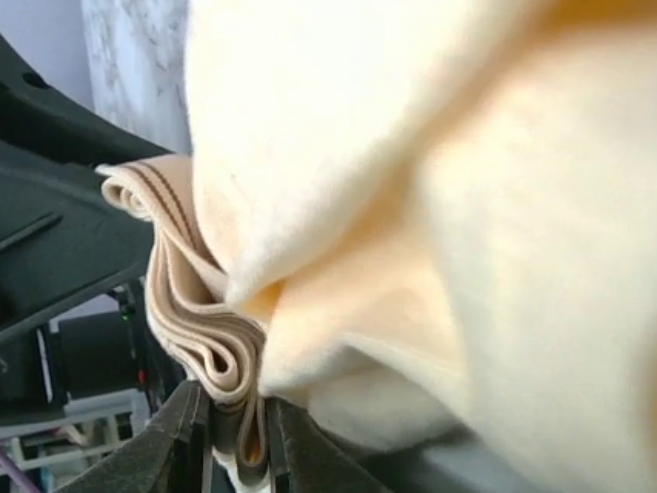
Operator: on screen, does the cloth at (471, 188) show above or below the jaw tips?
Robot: above
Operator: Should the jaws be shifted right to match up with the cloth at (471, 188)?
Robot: yep
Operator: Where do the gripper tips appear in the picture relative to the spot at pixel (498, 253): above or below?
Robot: below
